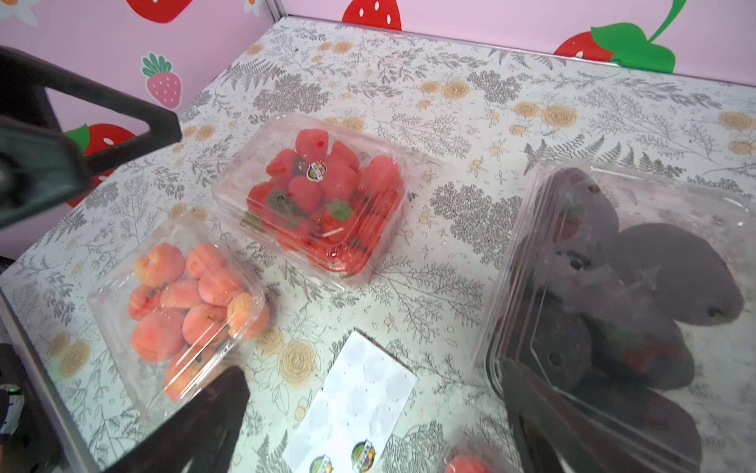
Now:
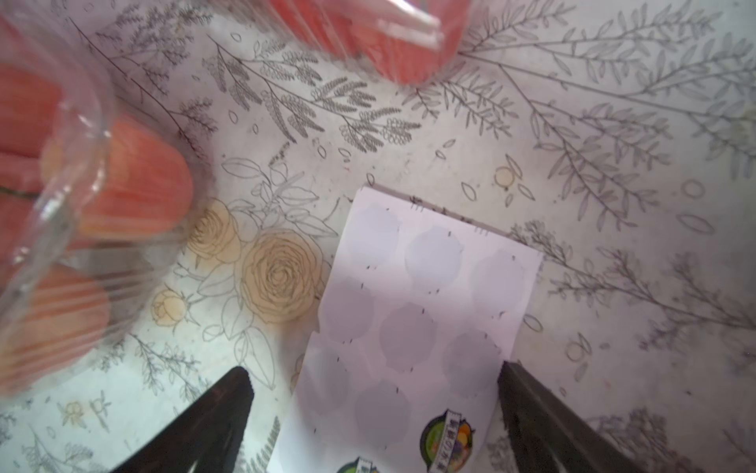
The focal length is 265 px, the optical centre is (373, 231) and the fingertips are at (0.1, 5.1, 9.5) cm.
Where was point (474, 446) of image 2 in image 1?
[374, 462]
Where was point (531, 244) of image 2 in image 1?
[396, 349]
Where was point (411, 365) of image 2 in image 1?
[356, 413]
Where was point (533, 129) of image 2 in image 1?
[398, 303]
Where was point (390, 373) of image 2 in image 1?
[346, 416]
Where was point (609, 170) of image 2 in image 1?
[423, 320]
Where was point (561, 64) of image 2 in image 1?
[408, 280]
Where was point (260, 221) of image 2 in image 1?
[292, 335]
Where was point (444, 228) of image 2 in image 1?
[364, 343]
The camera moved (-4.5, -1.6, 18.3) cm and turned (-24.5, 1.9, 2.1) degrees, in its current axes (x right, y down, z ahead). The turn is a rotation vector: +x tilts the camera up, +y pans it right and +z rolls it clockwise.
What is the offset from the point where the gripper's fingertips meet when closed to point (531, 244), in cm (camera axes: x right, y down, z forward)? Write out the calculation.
In image 1: (396, 349)
Lens distortion: small
Corrected for the turn = (396, 349) rotated by (24.5, -1.9, -2.1) degrees = (387, 228)
Parallax in x = 387 − 531 = -144 px
Pixels from centre = 387 − 373 = 14 px
Depth = (focal length × move right − pixels from centre × move ahead) / parallax = (265 × (-4.5) − 14 × 18.3) / (-144) = (-1192.5 − 256.2) / (-144) = -1448.7 / (-144) = 10.1 cm
Right of the camera = (x − centre x) × depth / focal length = (531 − 373) × 10.1 / 265 = 6.0 cm
Down from the camera = (y − centre y) × depth / focal length = (244 − 231) × 10.1 / 265 = 0.5 cm
From the fingertips = (right, down, depth) − fingertips = (6.0, 0.5, 10.1) − (0.1, 5.1, 9.5) = (5.9, -4.6, 0.6) cm
Would the fingertips close on that exact spot? no
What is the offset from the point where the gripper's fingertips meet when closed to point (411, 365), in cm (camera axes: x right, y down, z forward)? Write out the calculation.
In image 1: (356, 413)
Lens distortion: small, but non-square pixels can throw off triangulation
Estimated depth ≈ 10.5 cm
Right of the camera ≈ 1.5 cm
Down from the camera ≈ 4.9 cm
From the fingertips = (right, down, depth) − fingertips = (1.5, 4.9, 10.5) − (0.1, 5.1, 9.5) = (1.4, -0.2, 1.0) cm
Would the fingertips close on that exact spot? maybe
